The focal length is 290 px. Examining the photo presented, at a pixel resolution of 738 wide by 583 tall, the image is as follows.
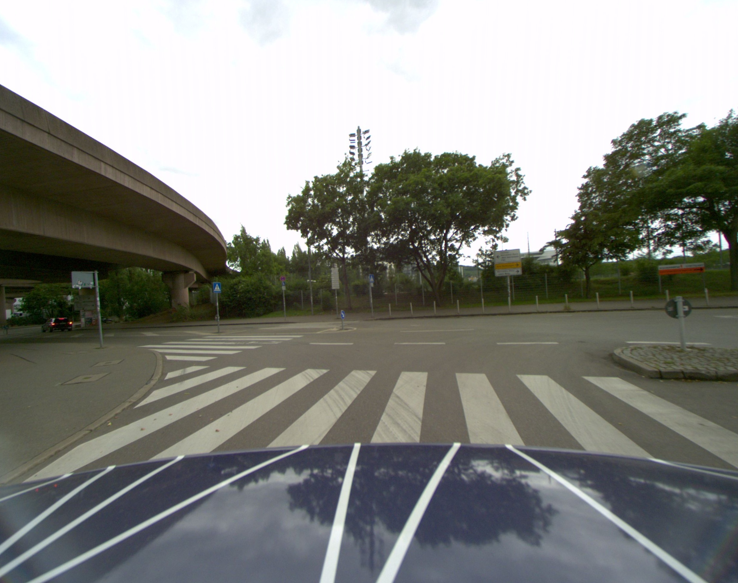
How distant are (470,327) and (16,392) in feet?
47.5

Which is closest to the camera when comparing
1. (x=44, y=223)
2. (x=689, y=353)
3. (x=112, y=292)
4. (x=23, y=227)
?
(x=689, y=353)

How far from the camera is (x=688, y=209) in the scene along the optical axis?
22.8 m

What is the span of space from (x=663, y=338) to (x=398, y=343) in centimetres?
775

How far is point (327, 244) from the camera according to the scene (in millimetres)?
28719

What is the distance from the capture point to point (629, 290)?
79.8 feet

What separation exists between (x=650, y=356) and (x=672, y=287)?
2537 centimetres

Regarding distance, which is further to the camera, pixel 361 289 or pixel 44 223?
pixel 361 289

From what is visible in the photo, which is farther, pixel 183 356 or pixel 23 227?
pixel 23 227

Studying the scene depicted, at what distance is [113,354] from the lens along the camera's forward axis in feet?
32.8

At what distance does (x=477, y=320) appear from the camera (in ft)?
55.3

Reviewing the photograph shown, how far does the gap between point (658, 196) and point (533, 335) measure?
16958 mm

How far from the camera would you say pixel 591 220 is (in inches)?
862

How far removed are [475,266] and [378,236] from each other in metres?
10.0

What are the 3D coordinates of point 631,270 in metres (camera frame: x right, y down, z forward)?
(23.51, -1.86, 27.44)

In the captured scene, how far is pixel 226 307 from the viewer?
33.2 m

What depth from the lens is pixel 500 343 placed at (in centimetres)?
935

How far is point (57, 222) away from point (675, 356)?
2451 cm

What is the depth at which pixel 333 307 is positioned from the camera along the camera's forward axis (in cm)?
3006

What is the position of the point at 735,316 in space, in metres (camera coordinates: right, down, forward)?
(15.06, 1.04, 12.69)

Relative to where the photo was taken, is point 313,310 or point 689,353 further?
point 313,310

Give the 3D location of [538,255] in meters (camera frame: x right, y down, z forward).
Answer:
(17.44, -3.69, 31.20)

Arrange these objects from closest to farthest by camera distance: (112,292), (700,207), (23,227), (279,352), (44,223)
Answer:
(279,352) < (23,227) < (44,223) < (700,207) < (112,292)
